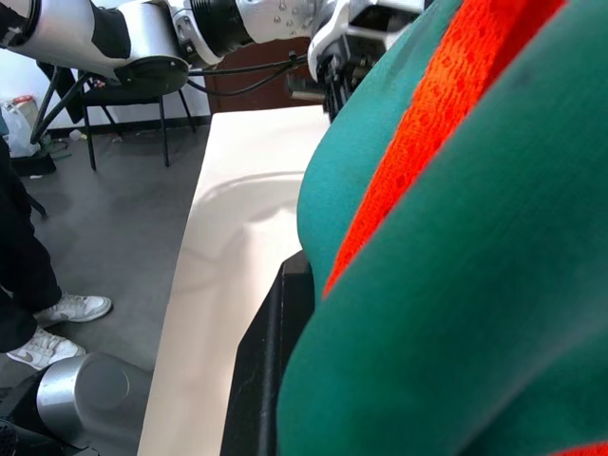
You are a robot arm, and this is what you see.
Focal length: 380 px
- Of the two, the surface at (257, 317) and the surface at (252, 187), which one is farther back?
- The surface at (252, 187).
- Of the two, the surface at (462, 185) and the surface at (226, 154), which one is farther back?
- The surface at (226, 154).
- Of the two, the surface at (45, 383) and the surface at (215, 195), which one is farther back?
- The surface at (215, 195).
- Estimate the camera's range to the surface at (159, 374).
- 263 millimeters.
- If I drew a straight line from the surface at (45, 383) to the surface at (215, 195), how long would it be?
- 249 millimeters.
